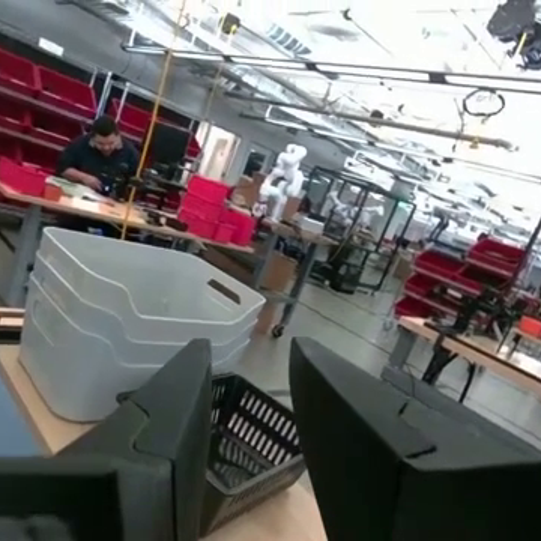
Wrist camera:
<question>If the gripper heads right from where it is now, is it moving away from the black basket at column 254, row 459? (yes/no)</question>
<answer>No</answer>
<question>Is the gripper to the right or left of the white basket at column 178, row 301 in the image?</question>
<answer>Right</answer>
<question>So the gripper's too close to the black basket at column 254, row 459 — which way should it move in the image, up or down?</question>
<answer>Up</answer>
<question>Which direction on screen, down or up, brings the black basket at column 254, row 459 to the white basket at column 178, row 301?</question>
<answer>Up</answer>
